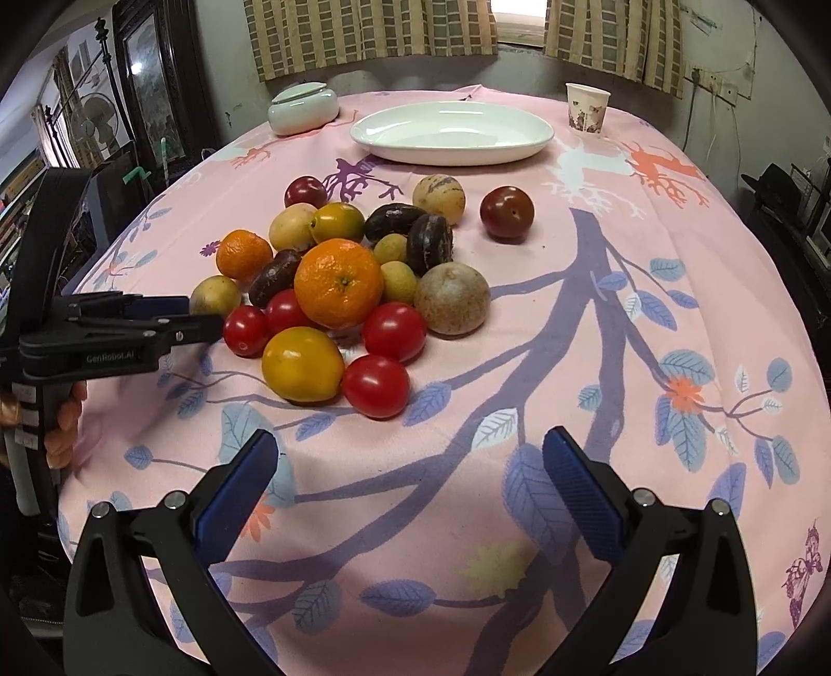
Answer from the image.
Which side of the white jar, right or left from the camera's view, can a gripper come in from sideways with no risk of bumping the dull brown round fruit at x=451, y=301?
left
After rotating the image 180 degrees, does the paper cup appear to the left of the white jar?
yes
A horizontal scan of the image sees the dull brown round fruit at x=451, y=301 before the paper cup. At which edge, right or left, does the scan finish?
right
